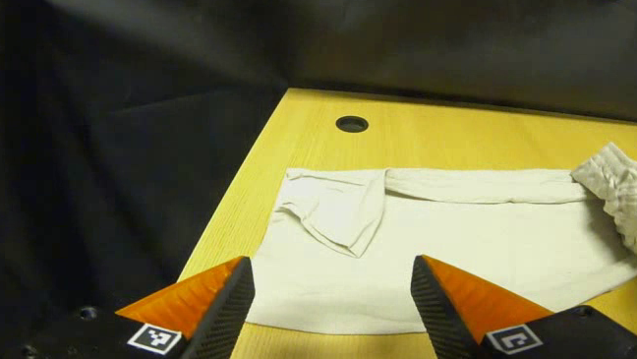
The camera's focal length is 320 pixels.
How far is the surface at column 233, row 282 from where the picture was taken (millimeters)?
120
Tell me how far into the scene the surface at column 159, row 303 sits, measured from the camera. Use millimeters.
97
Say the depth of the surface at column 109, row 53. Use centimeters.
23.7
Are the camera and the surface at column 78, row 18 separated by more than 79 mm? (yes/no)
yes
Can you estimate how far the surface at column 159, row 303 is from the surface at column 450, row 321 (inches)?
3.9
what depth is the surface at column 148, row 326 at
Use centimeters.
7.6
